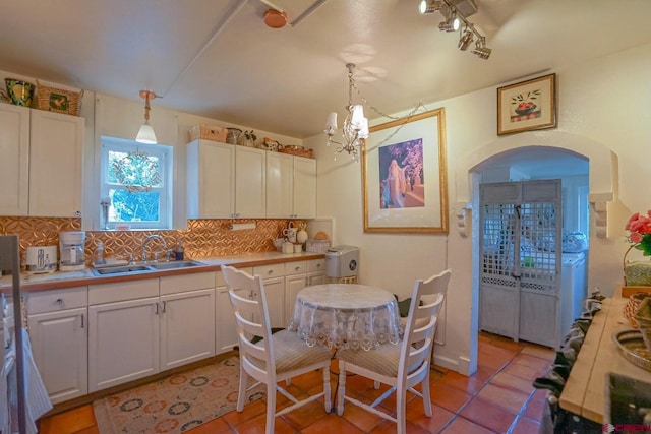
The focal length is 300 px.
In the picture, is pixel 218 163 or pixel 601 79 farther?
pixel 218 163

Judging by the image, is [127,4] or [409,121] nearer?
[127,4]

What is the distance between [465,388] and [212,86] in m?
3.22

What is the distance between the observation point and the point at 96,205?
274cm

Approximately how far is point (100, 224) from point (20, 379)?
1.89m

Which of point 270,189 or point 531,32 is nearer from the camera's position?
point 531,32

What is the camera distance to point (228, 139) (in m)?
3.33

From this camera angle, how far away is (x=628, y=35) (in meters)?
1.79

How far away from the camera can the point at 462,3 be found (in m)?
1.46

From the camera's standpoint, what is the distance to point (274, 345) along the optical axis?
6.64 feet

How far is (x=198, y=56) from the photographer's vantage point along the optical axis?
6.76 feet

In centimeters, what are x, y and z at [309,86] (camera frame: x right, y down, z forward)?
(-13, -109, 255)

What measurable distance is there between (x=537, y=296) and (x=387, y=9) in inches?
131

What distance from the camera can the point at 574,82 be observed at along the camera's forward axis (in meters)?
2.13

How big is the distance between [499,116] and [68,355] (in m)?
3.68

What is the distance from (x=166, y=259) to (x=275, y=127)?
1934mm

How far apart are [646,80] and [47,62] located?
3.97 metres

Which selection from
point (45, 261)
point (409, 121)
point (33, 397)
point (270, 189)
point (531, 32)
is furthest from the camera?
point (270, 189)

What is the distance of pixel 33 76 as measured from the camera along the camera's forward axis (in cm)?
238

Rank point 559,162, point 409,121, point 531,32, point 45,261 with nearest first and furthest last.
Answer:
point 531,32 → point 45,261 → point 409,121 → point 559,162

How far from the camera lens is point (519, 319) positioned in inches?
135

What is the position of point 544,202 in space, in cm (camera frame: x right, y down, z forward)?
(243, -16, 336)

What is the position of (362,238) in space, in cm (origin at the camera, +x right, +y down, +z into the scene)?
(43, 25, 350)
